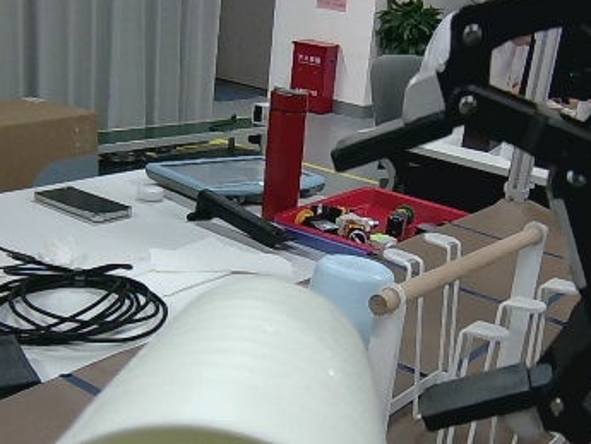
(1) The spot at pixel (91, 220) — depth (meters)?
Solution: ~1.306 meters
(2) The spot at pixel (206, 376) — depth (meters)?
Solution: ~0.152 meters
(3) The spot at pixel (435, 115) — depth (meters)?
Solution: ~0.230 meters
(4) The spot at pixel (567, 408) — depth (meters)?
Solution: ~0.249 meters
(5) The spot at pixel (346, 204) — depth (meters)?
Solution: ~1.446 meters
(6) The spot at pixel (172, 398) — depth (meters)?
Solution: ~0.144 meters
